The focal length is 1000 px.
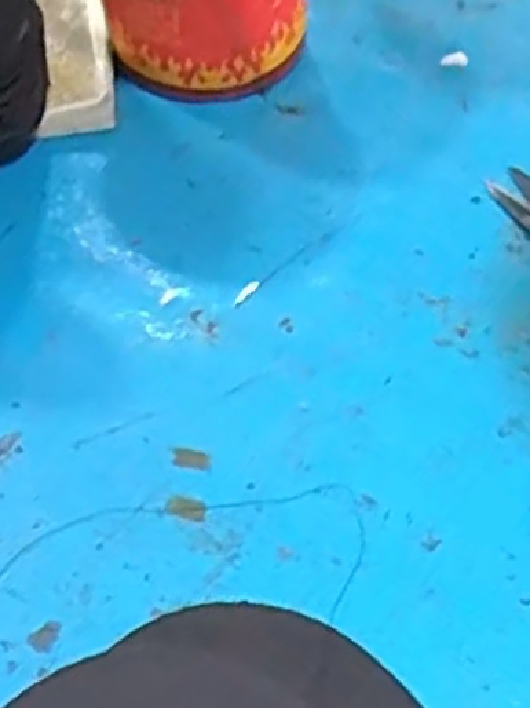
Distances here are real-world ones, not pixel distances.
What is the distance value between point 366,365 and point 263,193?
0.105 metres

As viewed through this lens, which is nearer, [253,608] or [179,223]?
[253,608]

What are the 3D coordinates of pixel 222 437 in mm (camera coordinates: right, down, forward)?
(-16, 31, 373)

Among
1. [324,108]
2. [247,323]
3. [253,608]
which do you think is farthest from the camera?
[324,108]

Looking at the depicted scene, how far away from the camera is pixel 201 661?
1.006 ft

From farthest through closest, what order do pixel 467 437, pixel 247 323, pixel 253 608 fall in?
1. pixel 247 323
2. pixel 467 437
3. pixel 253 608

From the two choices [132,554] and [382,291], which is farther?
[382,291]

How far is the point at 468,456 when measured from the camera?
14.41 inches

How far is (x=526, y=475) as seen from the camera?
1.182ft

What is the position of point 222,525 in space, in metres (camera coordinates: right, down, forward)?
(-0.015, 0.061, 0.351)

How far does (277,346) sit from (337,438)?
5.2 centimetres

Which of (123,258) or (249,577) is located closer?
(249,577)

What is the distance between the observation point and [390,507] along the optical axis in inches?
13.93

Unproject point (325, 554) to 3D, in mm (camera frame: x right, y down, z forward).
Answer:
(21, 70, 342)

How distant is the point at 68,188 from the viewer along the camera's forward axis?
0.458m

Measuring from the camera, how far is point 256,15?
1.499ft

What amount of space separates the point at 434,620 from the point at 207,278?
176 mm

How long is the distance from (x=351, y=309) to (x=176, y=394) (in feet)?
0.273

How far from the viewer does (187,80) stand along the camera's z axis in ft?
1.595

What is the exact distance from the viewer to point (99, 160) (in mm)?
470

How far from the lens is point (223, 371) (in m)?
0.395

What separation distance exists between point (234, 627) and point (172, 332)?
132 millimetres

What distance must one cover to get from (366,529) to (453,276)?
128 millimetres
